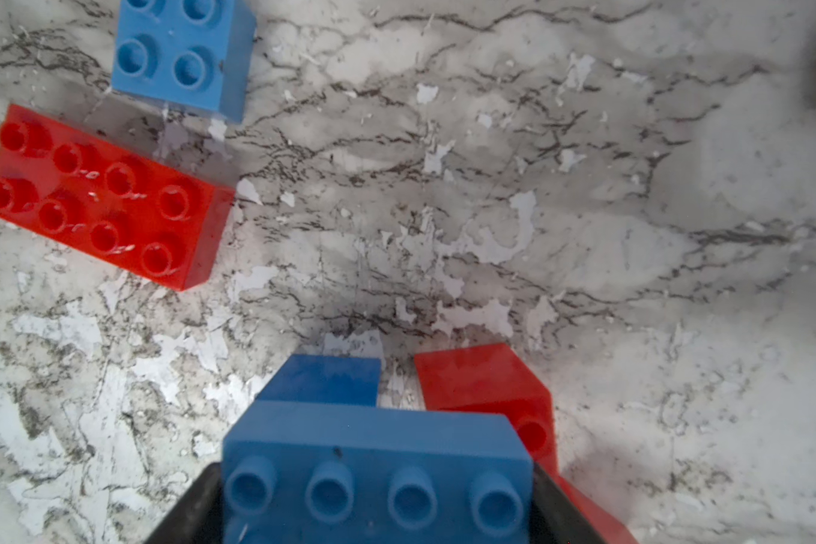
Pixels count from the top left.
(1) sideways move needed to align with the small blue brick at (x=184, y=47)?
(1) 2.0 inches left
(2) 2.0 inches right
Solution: 1
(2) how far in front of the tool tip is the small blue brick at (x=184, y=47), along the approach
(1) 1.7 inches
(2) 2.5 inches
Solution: 2
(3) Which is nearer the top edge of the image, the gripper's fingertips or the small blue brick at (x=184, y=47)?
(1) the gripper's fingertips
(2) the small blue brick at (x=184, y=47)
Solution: 2
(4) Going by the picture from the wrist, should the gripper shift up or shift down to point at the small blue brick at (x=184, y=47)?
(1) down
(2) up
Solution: 2
